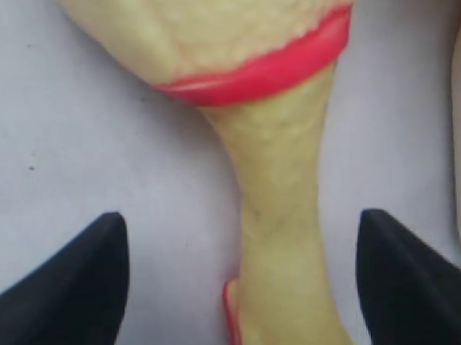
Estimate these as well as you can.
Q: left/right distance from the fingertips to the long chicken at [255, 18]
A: About 0.1 in to the right, I think.
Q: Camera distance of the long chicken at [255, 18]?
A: 3.7 in, roughly.
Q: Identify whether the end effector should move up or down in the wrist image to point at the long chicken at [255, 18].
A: Looks like up.
